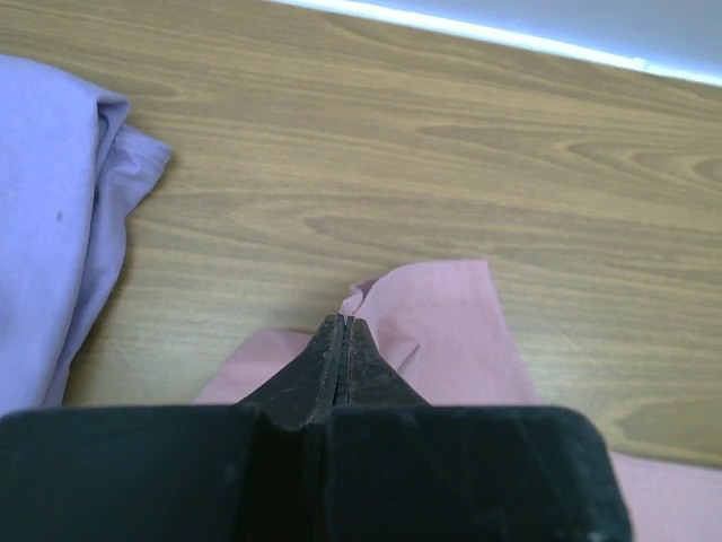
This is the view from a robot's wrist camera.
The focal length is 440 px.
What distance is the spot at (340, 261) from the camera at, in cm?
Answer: 25.6 cm
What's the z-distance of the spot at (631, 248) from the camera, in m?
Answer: 0.278 m
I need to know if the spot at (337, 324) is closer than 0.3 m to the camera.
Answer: Yep
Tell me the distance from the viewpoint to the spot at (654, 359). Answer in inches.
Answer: 10.6 in
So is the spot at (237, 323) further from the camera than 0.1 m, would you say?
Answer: Yep
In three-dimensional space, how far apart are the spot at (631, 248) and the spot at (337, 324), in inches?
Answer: 9.1 in
